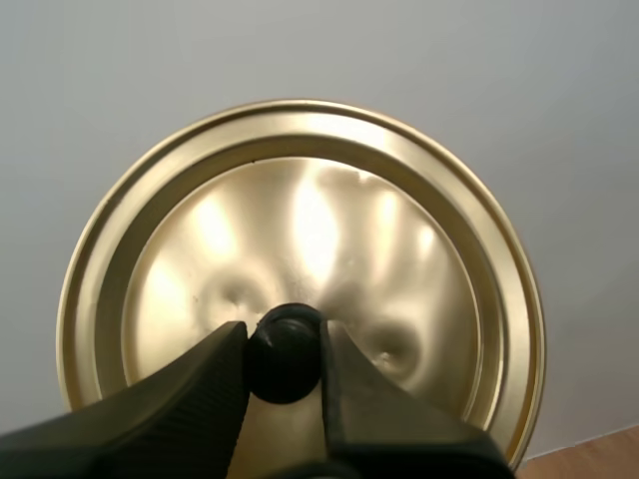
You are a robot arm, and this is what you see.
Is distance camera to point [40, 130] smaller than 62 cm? yes
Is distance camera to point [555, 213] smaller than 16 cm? no
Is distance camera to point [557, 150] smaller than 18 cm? no
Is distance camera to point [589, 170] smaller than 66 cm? yes
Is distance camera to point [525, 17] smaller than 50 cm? yes
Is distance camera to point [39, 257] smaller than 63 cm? yes
